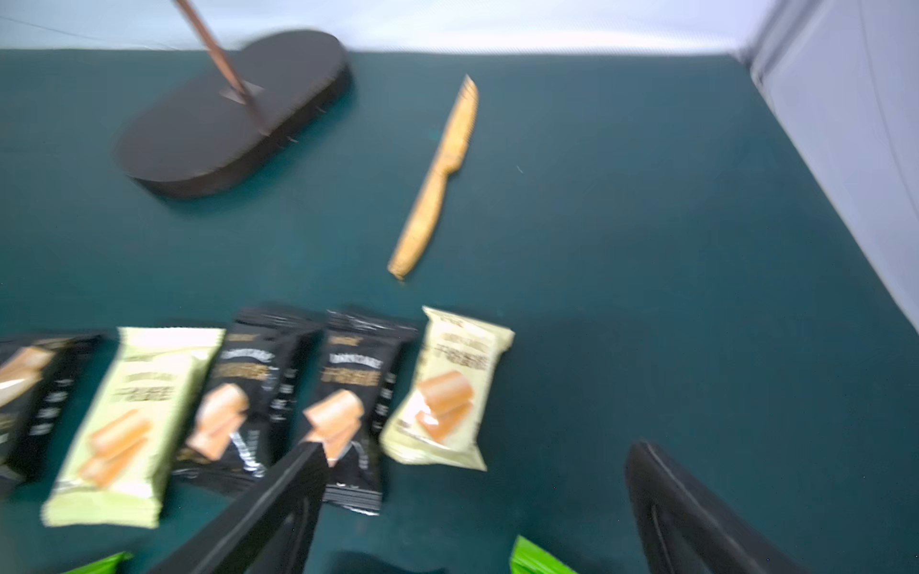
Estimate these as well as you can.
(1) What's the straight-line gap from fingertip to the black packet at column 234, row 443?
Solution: Estimated at 0.135 meters.
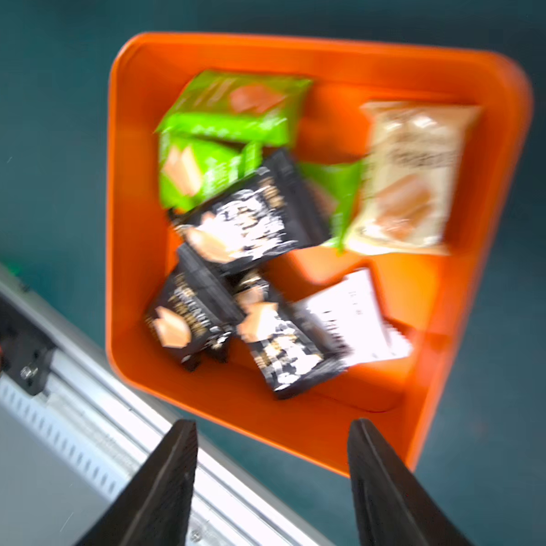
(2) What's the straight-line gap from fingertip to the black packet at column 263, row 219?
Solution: Estimated at 0.108 meters.
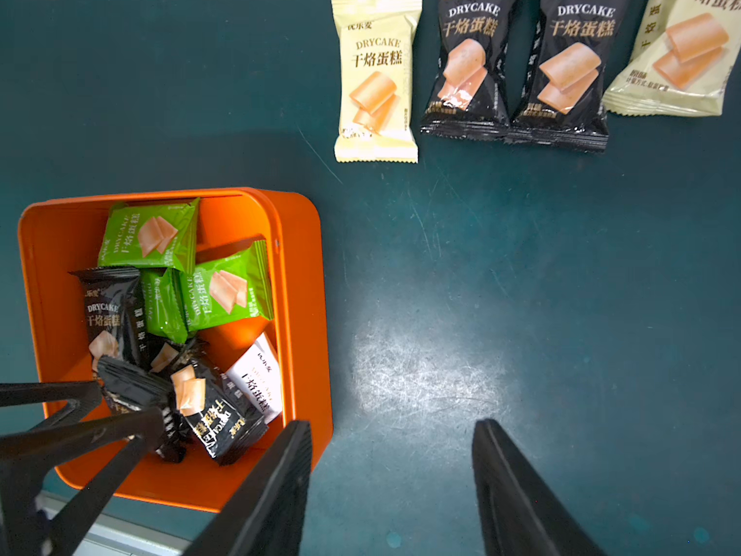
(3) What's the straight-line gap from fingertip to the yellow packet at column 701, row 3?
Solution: Estimated at 0.245 meters.
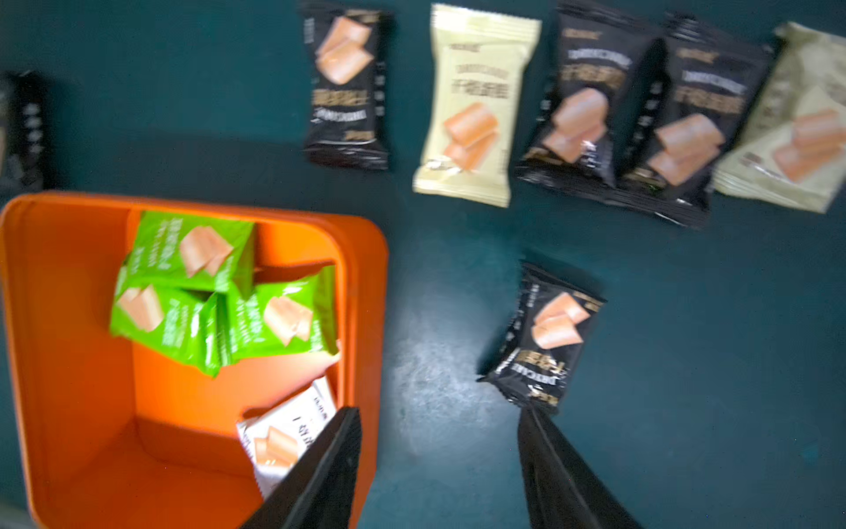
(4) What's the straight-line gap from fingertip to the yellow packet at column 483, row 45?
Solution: Estimated at 0.176 meters.
